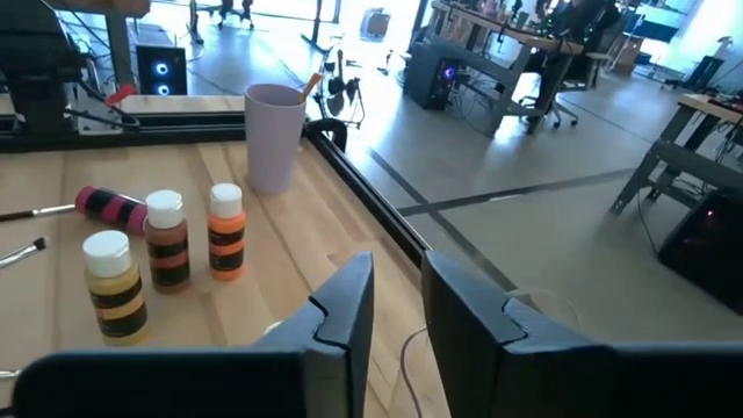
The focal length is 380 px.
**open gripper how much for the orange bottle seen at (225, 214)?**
about 30 mm

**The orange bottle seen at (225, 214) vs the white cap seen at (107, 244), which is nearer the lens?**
the white cap

